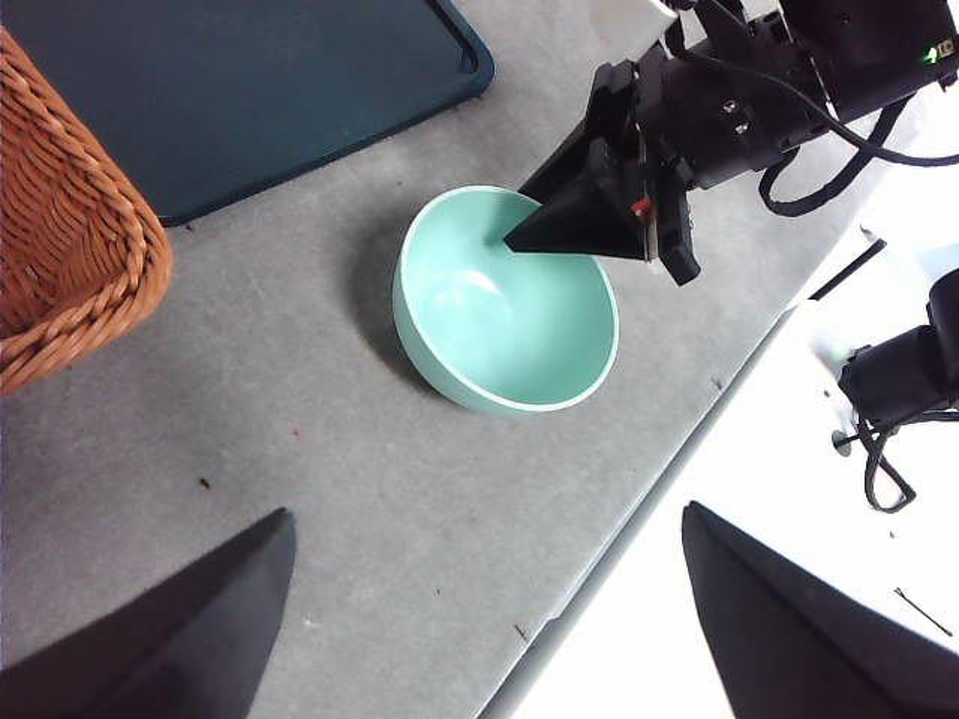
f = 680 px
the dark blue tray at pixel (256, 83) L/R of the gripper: Left.
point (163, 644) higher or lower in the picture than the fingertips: Lower.
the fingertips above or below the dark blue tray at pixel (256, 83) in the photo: Below.
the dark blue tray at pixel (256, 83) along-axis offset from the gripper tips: 11.4 inches.
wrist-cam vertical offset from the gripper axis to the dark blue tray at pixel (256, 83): Up 3.2 inches.
